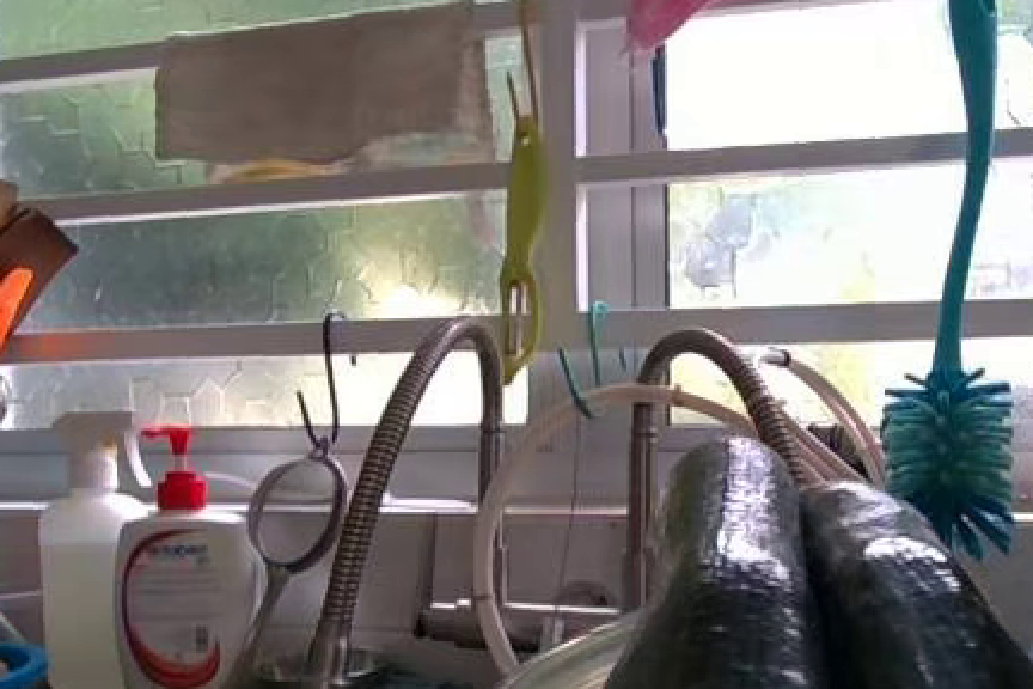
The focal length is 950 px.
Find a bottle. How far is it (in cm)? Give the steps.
Pixel: (192, 572)
Endpoints: (118, 572), (259, 572)
Size in pixels = 259 - 118 = 141 px
Real size ~ 8.8 cm
Depth = focal length * real size / size in pixels = 950 * 8.8 / 141 = 59.3 cm
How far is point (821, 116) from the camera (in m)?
0.65
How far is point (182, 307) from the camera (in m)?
0.78
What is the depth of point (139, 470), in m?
0.64
